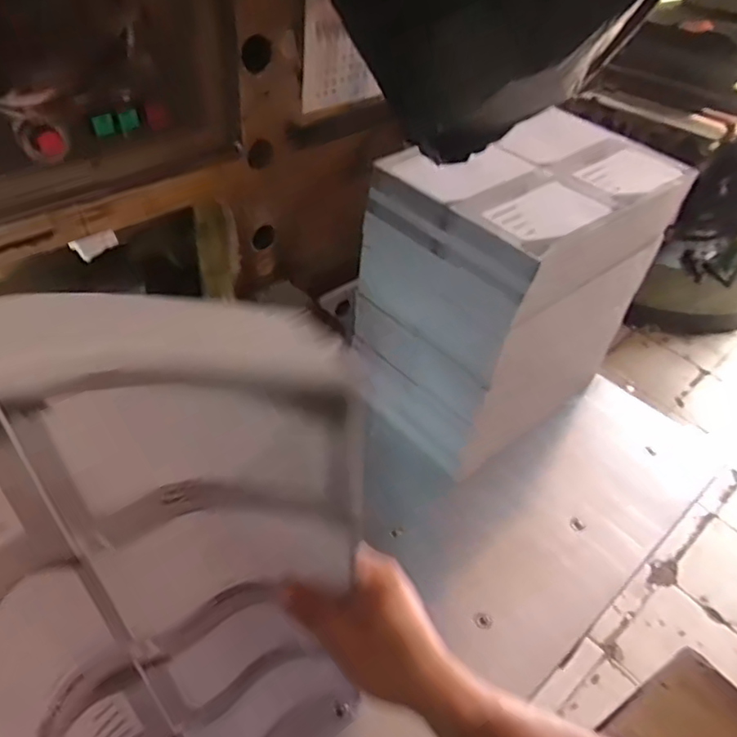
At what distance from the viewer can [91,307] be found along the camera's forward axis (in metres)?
0.28

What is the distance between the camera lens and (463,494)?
754mm

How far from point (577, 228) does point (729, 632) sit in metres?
1.49

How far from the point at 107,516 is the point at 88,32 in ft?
1.00

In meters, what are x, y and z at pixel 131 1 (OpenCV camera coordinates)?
(-0.151, -0.234, 0.391)

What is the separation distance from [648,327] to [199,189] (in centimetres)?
216.0

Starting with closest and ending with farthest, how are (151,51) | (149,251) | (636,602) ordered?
(151,51), (149,251), (636,602)

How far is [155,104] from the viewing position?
44.6 centimetres

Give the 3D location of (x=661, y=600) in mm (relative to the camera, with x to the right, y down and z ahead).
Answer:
(765, 607, 1601)

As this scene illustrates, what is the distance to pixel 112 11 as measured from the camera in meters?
0.39

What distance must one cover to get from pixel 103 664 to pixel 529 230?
0.48 m

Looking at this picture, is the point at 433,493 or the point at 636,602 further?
the point at 636,602

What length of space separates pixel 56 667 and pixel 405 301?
1.561ft

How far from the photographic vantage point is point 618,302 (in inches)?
33.16

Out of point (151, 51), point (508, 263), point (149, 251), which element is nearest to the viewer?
point (151, 51)

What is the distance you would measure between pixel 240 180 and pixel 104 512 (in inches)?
15.60

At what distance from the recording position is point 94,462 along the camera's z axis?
0.949 ft

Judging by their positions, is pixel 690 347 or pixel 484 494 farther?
pixel 690 347

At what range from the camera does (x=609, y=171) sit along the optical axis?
2.305 feet

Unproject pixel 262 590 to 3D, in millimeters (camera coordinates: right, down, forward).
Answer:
(-68, 143, 396)

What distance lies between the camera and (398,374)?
0.76m

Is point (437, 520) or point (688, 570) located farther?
point (688, 570)

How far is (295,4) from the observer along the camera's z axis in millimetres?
533
